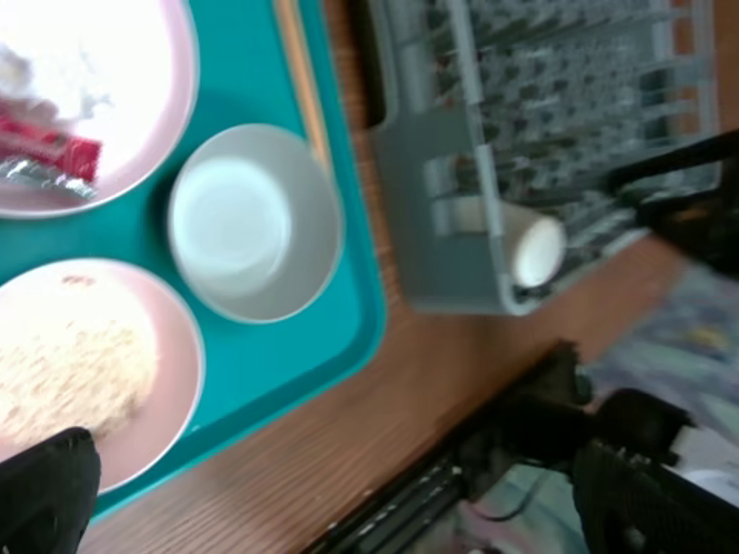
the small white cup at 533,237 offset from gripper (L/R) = Right by 15 cm
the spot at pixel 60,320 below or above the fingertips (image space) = Above
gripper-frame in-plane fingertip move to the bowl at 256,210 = Left by 6 cm; down by 4 cm
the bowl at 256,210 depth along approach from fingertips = 27 cm
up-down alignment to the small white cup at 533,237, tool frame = Down by 7 cm
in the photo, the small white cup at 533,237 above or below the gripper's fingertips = Above
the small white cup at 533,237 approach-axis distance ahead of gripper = 29 cm
